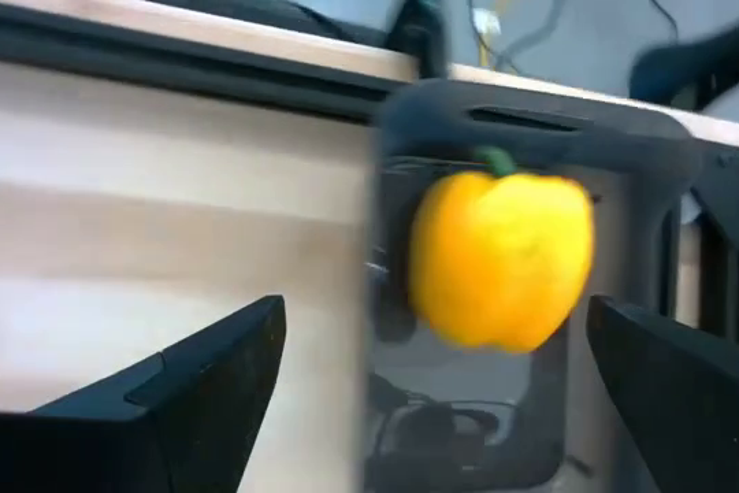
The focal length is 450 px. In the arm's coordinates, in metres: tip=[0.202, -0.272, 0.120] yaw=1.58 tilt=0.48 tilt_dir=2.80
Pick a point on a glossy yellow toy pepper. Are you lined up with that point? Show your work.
Glossy yellow toy pepper: pixel (500, 254)
Where the gripper would land: (383, 304)
Offset right in the picture ≈ 0.035 m
Offset up in the picture ≈ 0.022 m
Picture right, in the arm's axes = (cos(yaw), sin(yaw)) = (cos(1.58), sin(1.58)) = (-0.009, 1.000)
Picture up, in the arm's axes = (-sin(yaw), cos(yaw)) = (-1.000, -0.009)
Move = offset right × picture right + offset up × picture up = 0.035 × (-0.009, 1.000) + 0.022 × (-1.000, -0.009) = (-0.022, 0.035) m
Goal = tip + move = (0.202, -0.272) + (-0.022, 0.035) = (0.180, -0.237) m
Distance to move = √((-0.022)² + 0.035²) = 0.041 m
Lined up (within 0.02 m)? 0.041 ≥ 0.02, so no
